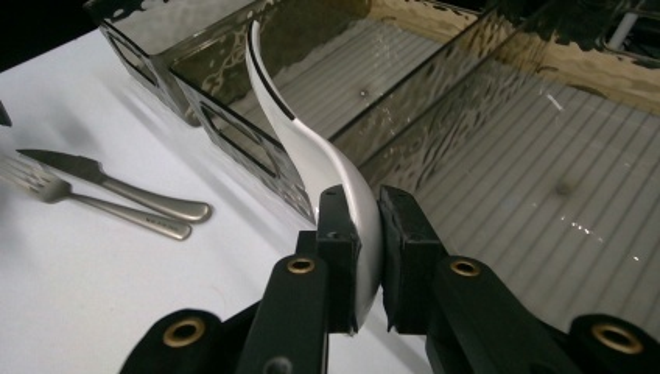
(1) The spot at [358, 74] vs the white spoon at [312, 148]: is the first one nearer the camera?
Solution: no
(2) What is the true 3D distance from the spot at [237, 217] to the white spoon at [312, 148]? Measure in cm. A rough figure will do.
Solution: Just about 16 cm.
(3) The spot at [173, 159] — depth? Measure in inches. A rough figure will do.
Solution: The depth is 12 in.
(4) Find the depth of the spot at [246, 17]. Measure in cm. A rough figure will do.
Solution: Close to 29 cm.
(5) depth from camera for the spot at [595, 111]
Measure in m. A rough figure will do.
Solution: That's 0.27 m.
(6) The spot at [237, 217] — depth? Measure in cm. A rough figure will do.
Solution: Somewhere near 25 cm.
